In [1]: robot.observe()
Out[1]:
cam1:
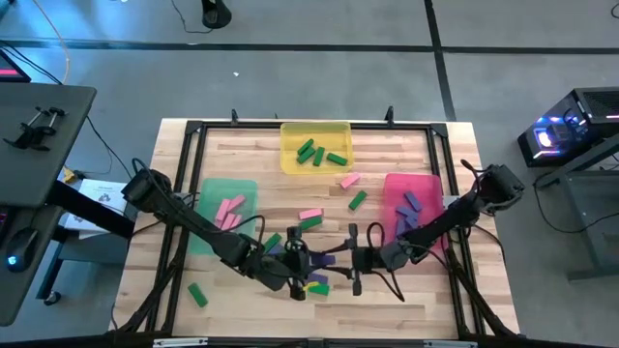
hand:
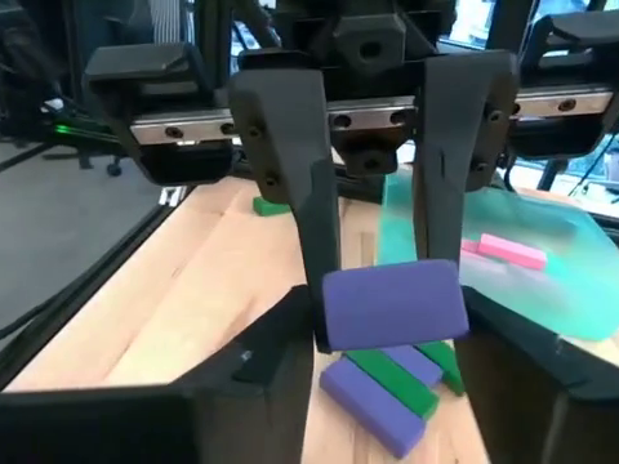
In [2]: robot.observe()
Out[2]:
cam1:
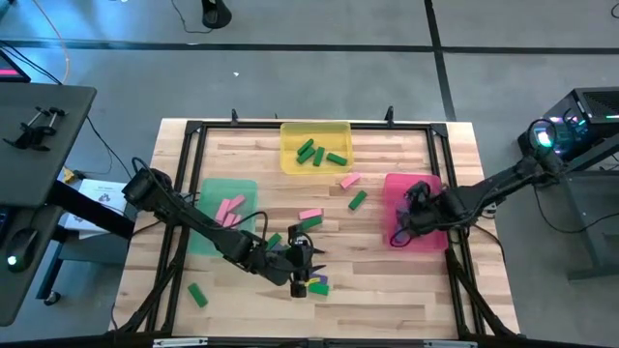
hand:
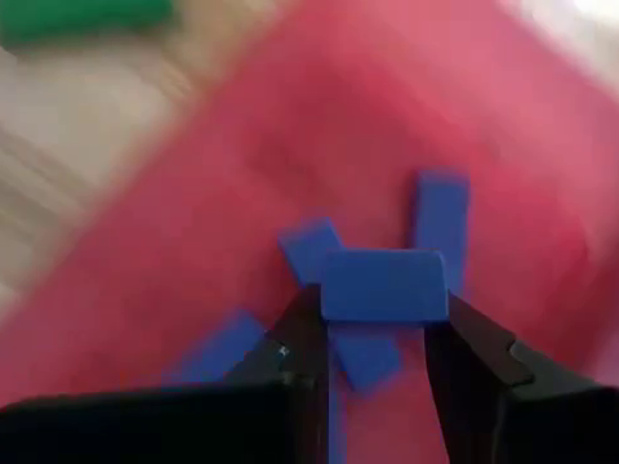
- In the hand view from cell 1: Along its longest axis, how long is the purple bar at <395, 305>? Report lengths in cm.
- 2.8 centimeters
